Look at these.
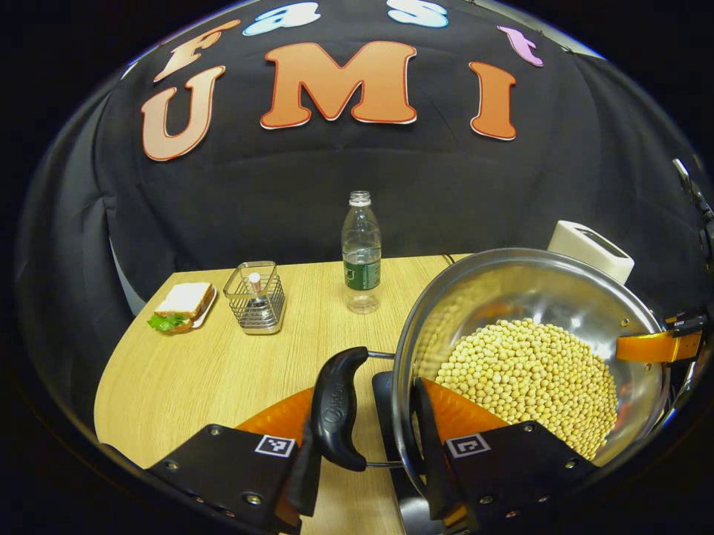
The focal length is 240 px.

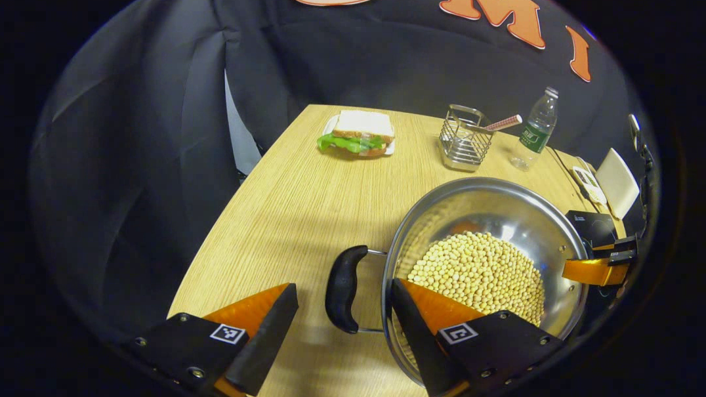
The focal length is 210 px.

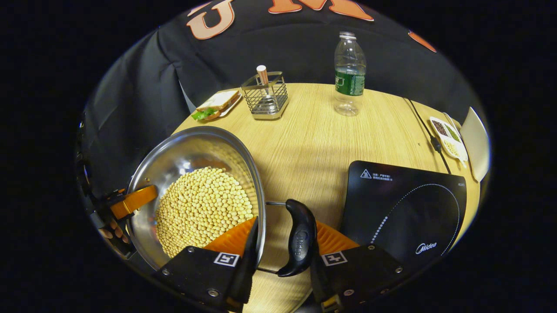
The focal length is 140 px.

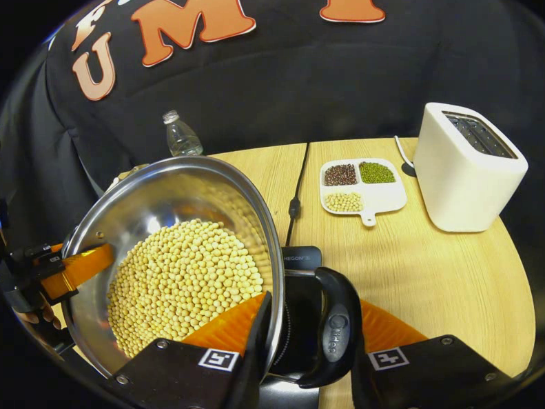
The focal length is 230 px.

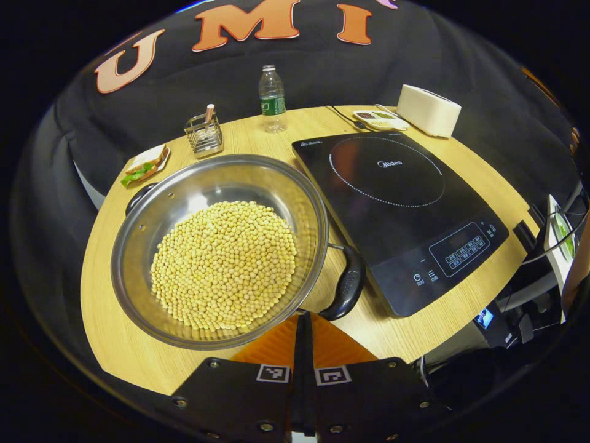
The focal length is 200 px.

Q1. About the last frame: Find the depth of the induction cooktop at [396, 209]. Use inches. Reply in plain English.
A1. The induction cooktop at [396, 209] lies at roughly 8.3 in from the camera.

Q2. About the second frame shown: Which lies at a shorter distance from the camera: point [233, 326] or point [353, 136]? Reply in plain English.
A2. When point [233, 326] and point [353, 136] are compared by distance to the camera, the closer is point [233, 326].

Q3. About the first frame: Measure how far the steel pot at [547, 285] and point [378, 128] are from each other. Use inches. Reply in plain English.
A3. The distance from the steel pot at [547, 285] to point [378, 128] is 17.6 in.

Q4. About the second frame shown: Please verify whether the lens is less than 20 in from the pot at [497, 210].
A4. Yes

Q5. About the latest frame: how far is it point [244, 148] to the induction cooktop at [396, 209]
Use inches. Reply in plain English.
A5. The vector from point [244, 148] to the induction cooktop at [396, 209] has a length of 13.9 in.

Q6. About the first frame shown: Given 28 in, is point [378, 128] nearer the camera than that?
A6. Yes

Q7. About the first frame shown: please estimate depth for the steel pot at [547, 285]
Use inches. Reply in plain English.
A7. From where the picture was taken, the steel pot at [547, 285] is about 6.6 in away.

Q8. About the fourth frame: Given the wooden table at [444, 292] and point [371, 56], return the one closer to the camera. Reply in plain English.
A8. Between the wooden table at [444, 292] and point [371, 56], the lens is nearest to the wooden table at [444, 292].

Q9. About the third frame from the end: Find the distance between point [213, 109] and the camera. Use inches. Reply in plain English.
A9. The depth of point [213, 109] is 15.4 in.

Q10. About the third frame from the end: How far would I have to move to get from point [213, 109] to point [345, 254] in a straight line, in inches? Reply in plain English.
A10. distance from point [213, 109] to point [345, 254] is roughly 19.5 in

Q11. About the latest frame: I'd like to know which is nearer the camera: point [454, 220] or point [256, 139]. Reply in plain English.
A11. The nearer to the camera, of point [454, 220] and point [256, 139], is point [454, 220].

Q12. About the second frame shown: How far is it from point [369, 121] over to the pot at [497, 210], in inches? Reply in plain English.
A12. The vector from point [369, 121] to the pot at [497, 210] has a length of 10.3 in.

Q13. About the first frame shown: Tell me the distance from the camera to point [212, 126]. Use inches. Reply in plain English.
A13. The scene depth at point [212, 126] is 14.2 in.

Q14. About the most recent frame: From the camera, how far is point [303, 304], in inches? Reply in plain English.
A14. The distance between the lens and point [303, 304] is 7.5 in.

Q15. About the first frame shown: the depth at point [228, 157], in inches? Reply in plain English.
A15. Looking through the camera, point [228, 157] is about 16.6 in away.

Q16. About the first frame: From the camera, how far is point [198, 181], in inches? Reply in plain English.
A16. The distance between the camera and point [198, 181] comes out to 17.2 in.

